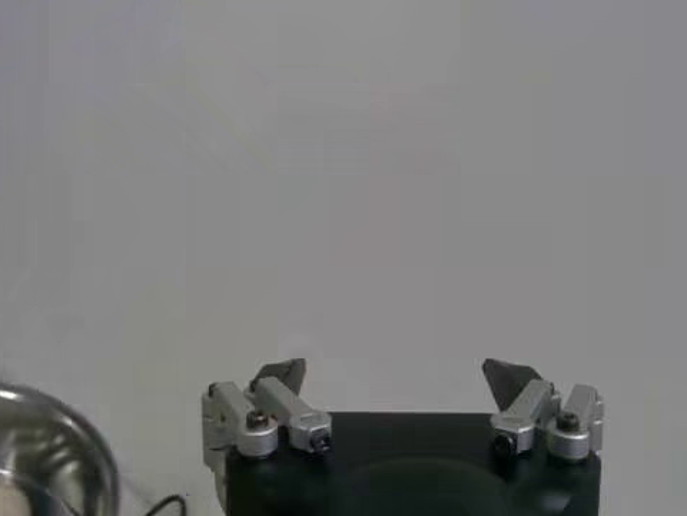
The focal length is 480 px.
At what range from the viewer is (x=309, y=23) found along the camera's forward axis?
442mm

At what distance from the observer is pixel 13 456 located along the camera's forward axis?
1.140 feet

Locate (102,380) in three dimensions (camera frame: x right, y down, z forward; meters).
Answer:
(-0.313, 0.159, 0.636)

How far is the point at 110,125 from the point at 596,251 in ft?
1.828

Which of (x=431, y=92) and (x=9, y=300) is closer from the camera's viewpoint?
(x=431, y=92)

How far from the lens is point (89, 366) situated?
2.132 feet

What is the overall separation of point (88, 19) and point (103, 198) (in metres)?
0.222

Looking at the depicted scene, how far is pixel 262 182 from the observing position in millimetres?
473

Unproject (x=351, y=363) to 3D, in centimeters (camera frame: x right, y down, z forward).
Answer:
(0.8, 9.5, 42.8)

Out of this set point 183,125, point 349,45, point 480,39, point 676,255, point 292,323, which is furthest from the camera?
point 183,125

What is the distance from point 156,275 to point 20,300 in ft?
1.033

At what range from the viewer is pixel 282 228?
1.519 feet

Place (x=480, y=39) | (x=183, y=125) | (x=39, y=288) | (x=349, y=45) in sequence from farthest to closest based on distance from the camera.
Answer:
(x=39, y=288), (x=183, y=125), (x=349, y=45), (x=480, y=39)

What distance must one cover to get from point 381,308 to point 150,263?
305 millimetres

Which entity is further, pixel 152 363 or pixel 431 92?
pixel 152 363

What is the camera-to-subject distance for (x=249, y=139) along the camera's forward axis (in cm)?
48.0

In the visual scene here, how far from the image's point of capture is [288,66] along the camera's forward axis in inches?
17.87

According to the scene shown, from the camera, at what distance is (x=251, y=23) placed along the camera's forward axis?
476mm

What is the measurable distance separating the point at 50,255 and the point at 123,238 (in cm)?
16.8

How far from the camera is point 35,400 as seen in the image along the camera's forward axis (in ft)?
1.187

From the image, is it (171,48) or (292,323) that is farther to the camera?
(171,48)

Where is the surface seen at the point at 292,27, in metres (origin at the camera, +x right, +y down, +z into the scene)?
(-0.047, -0.216, 0.451)

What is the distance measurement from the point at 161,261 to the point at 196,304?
7.3 cm
